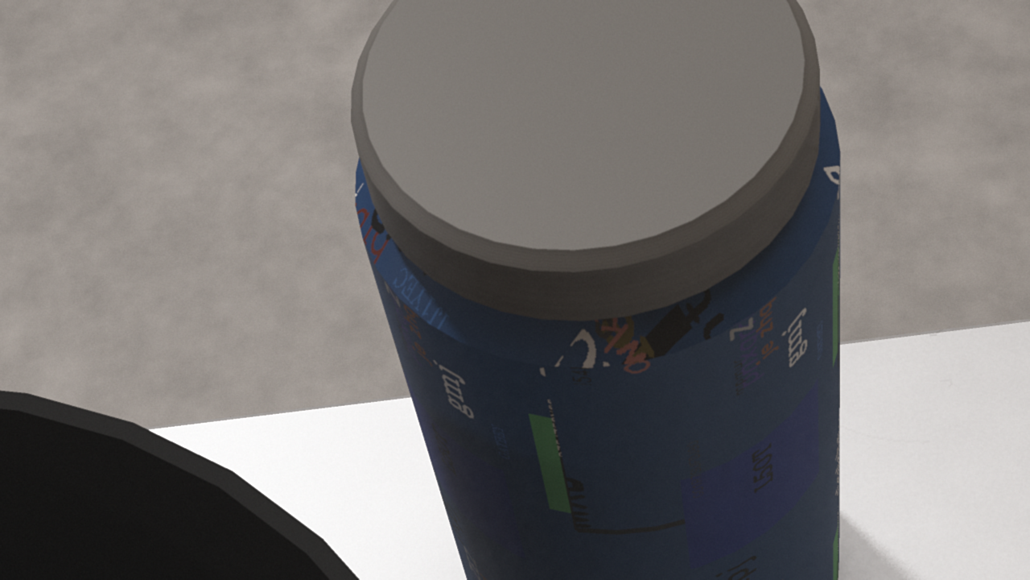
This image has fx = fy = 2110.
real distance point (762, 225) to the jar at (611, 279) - 22mm
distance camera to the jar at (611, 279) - 269mm
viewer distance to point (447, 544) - 411mm
